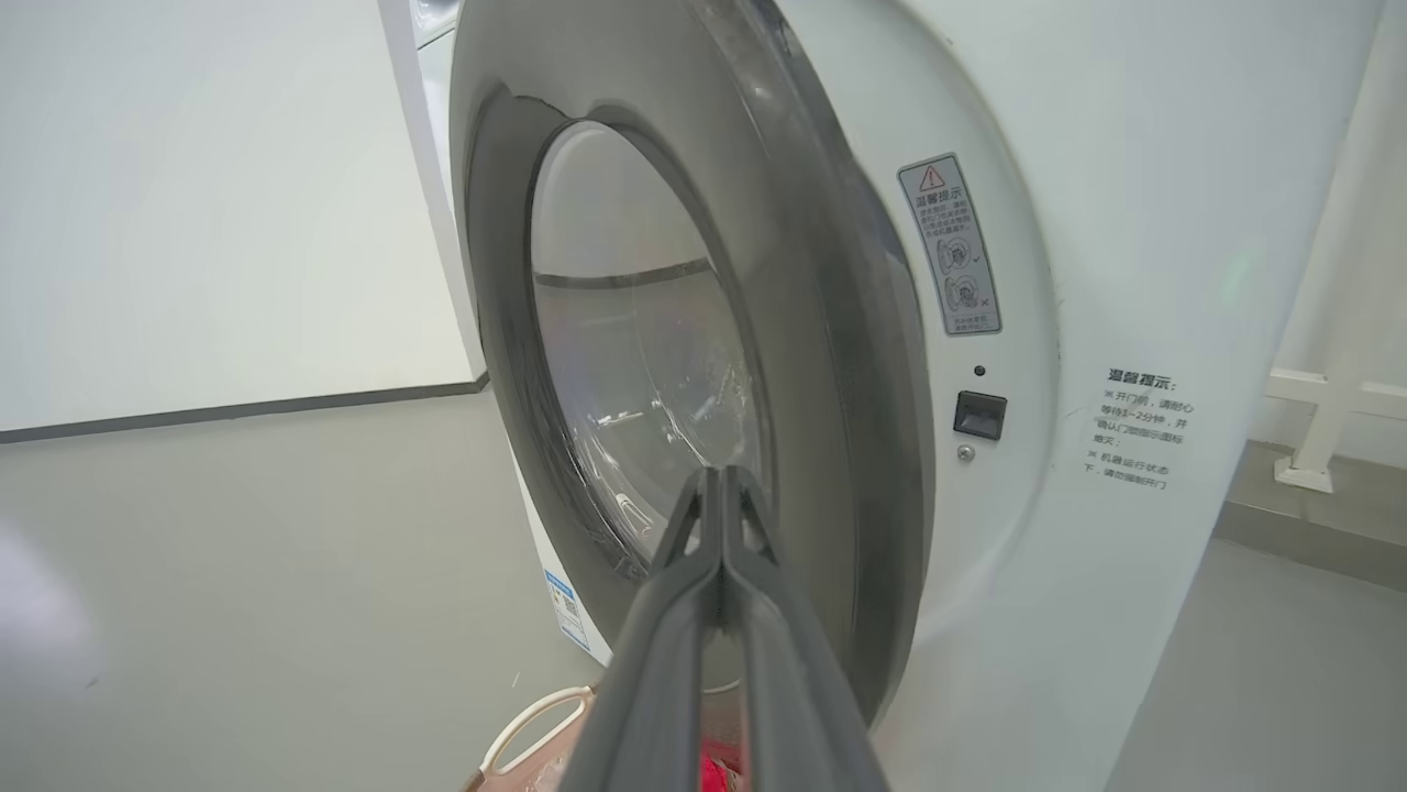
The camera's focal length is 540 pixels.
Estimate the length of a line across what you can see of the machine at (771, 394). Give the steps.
True span: about 53.5 cm
Edge pixels: (497, 394), (1260, 394)
Apparent span = 1260 - 497 = 763 px
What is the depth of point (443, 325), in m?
2.044
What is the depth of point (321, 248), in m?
1.756
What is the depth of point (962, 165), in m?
0.240
